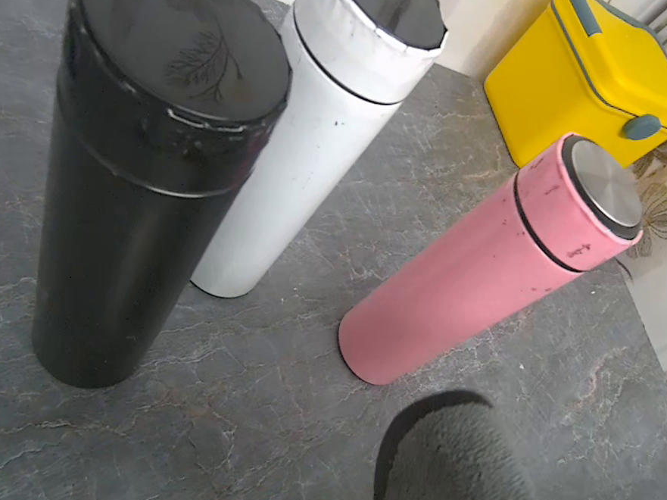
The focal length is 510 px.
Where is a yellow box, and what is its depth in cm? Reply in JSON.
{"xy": [586, 76], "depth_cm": 58.0}
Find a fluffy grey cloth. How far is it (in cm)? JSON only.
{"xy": [455, 499], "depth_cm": 17.2}
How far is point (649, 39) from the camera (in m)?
0.683
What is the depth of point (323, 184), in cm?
26.9
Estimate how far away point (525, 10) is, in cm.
67.8
